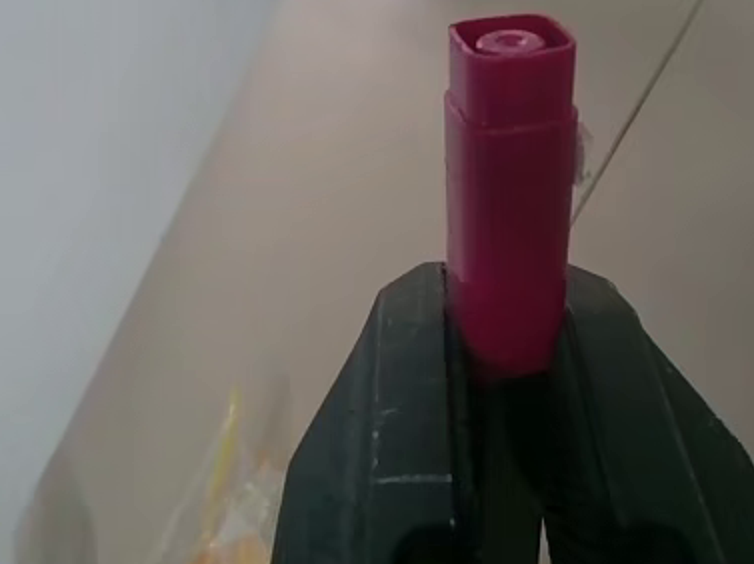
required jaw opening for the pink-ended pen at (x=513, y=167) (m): 0.01
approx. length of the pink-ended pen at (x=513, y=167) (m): 0.03
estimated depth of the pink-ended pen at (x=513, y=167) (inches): 3
